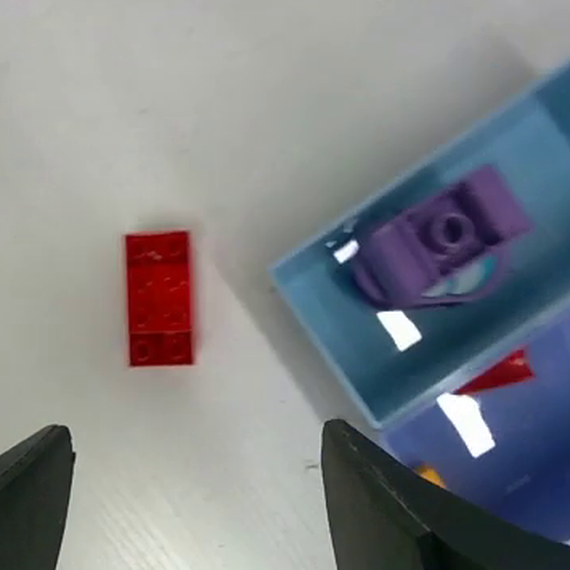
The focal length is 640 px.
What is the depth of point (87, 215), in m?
0.318
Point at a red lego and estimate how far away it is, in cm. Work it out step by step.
Pixel: (159, 293)
Opposite edges: (157, 234), (161, 365)
Apparent span = √((161 − 157)² + (365 − 234)²) = 131 px
Actual span ≈ 6.1 cm
Depth = focal length × actual span / apparent span = 640 × 6.1 / 131 = 29.8 cm
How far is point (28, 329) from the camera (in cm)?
32.2
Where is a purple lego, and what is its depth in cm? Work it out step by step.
Pixel: (416, 260)
Opposite edges: (362, 291), (524, 210)
Apparent span = √((524 − 362)² + (291 − 210)²) = 181 px
Actual span ≈ 6.9 cm
Depth = focal length × actual span / apparent span = 640 × 6.9 / 181 = 24.4 cm
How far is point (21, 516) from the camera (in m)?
0.111
